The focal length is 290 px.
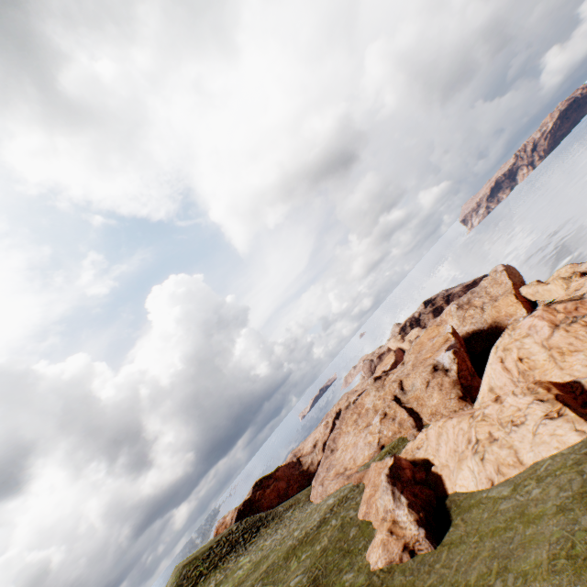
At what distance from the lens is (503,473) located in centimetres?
1791

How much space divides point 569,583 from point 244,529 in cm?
5034

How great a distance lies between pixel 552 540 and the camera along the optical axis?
420 inches

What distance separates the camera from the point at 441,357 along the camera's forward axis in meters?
43.1

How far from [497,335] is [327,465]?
40.0m

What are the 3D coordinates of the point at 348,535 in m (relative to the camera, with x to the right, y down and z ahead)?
(4.54, 20.10, 24.41)

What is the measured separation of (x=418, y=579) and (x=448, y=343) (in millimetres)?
39646

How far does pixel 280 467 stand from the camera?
2665 inches

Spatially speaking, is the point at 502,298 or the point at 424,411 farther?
the point at 502,298

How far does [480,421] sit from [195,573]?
45.3 meters

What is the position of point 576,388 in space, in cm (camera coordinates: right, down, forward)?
(1758, 590, 1823)

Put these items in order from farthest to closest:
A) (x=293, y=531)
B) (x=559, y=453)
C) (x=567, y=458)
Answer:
1. (x=293, y=531)
2. (x=559, y=453)
3. (x=567, y=458)

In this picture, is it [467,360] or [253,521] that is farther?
[253,521]

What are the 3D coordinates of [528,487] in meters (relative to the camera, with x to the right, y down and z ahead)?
(11.96, 9.86, 14.92)

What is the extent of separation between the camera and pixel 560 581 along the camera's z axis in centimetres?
891

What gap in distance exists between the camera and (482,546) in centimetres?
1370

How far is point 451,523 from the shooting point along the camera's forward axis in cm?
1788

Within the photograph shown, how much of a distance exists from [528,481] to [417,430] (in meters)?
23.4

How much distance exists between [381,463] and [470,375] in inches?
700

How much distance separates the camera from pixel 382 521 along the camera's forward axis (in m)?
21.1

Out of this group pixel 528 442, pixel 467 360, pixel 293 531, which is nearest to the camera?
pixel 528 442

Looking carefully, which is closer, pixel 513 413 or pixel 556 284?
pixel 513 413

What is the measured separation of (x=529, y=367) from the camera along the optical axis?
78.1ft
